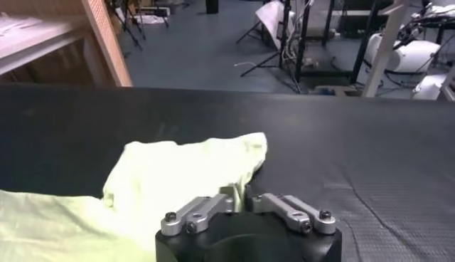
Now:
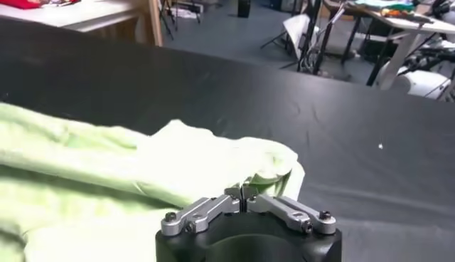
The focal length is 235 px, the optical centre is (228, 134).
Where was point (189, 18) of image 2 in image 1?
[156, 23]
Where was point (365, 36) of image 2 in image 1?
[341, 13]
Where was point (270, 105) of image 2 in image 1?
[269, 177]
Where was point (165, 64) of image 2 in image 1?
[94, 119]
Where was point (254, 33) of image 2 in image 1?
[227, 28]
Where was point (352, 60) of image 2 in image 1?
[333, 39]
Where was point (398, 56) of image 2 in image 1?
[391, 32]
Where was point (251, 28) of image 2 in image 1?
[223, 24]
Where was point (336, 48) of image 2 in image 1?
[315, 30]
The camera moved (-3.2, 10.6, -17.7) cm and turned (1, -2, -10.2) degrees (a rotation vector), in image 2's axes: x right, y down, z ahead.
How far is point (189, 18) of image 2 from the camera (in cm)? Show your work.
In image 1: (156, 23)
Lens distortion: small
Corrected for the turn = (156, 23) rotated by (-1, 2, 10.2) degrees = (185, 19)
Parallax in x = 185 - 189 = -4 px, too small to triangulate
Depth ≈ 420.7 cm
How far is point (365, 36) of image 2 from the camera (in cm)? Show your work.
In image 1: (341, 13)
Lens distortion: small
Corrected for the turn = (341, 13) rotated by (-1, 2, 10.2) degrees = (370, 39)
Parallax in x = 370 - 365 = 5 px, too small to triangulate
Depth ≈ 336.6 cm
